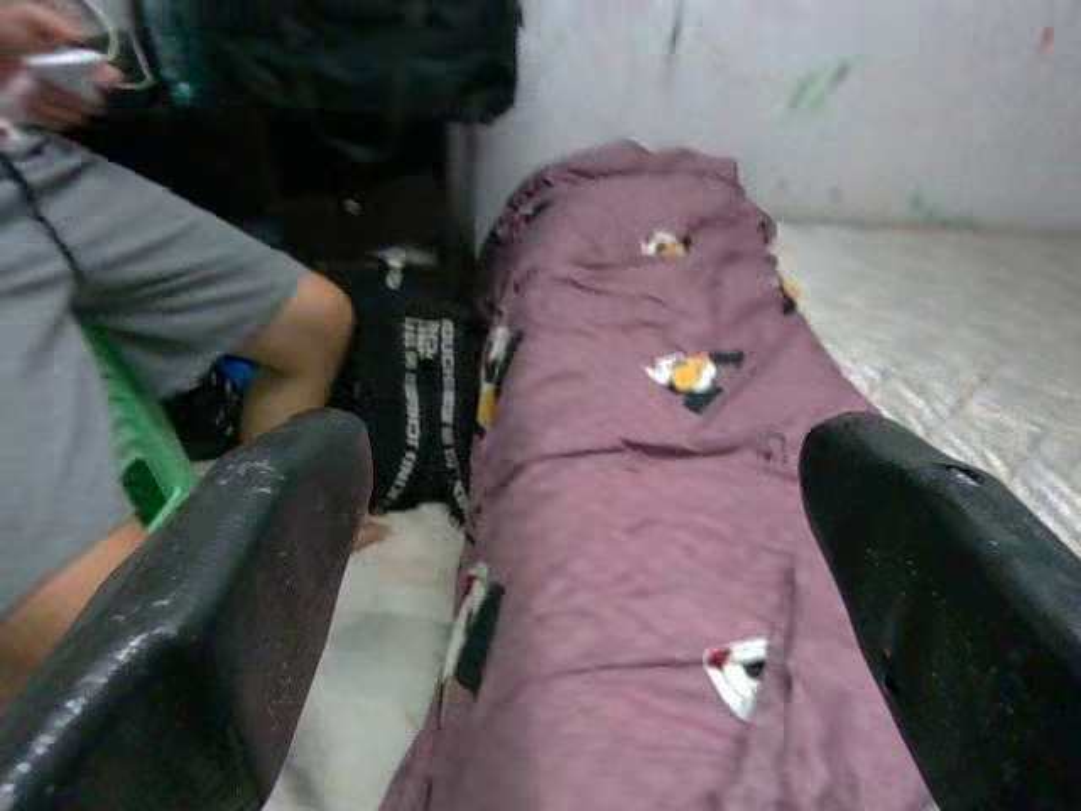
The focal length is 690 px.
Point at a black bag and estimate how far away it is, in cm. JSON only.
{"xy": [411, 375], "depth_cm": 120.2}
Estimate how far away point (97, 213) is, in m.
0.677
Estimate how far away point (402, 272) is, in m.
1.184
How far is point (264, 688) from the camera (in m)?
0.067
